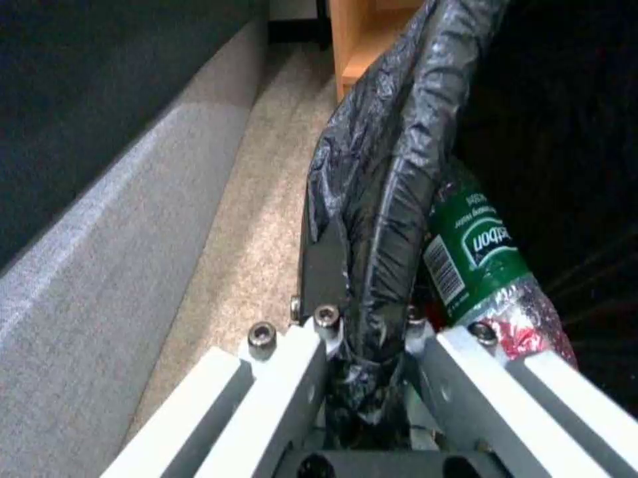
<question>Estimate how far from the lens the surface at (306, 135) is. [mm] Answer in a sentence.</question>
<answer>It's about 661mm away.</answer>
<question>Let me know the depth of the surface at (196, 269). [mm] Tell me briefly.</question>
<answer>479mm or so.</answer>
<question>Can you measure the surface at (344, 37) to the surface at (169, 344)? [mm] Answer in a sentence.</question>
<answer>My estimate is 507mm.</answer>
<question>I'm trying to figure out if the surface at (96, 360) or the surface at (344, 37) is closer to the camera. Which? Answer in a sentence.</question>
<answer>The surface at (96, 360) sits closer.</answer>
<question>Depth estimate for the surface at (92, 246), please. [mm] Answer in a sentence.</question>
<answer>It's roughly 291mm from the lens.</answer>
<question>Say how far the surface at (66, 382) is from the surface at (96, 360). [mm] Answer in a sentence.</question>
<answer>The distance is about 31mm.</answer>
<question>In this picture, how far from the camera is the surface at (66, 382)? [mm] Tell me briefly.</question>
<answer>Roughly 269mm.</answer>
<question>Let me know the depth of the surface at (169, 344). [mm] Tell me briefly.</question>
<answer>Approximately 409mm.</answer>
